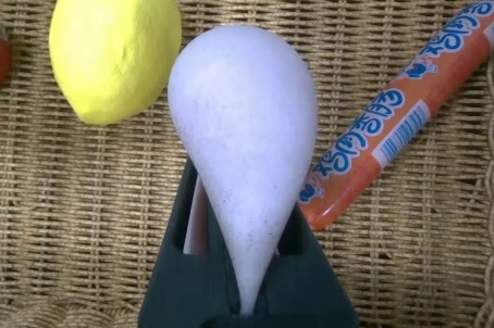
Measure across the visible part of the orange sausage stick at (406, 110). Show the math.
Physical span ≈ 2.9 cm
Opposite edges: (383, 89), (424, 126)
Span in the image = sqrt((424 - 383)^2 + (126 - 89)^2) = 55 px
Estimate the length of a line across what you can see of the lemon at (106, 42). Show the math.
Physical span ≈ 6.6 cm
Opposite edges: (48, 42), (181, 42)
Span in the image = 181 - 48 = 133 px
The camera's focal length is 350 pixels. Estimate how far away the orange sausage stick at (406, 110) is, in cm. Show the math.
Depth = focal length * physical span / span in the image = 350 * 2.9 / 55 = 18.5 cm
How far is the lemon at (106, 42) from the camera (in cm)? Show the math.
Depth = focal length * physical span / span in the image = 350 * 6.6 / 133 = 17.4 cm
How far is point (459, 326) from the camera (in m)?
0.208
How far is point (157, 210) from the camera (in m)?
0.215
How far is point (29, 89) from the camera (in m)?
0.222
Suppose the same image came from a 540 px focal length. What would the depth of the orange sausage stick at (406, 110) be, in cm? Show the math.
Depth = focal length * physical span / span in the image = 540 * 2.9 / 55 = 28.5 cm
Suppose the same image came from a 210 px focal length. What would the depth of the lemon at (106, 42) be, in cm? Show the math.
Depth = focal length * physical span / span in the image = 210 * 6.6 / 133 = 10.4 cm
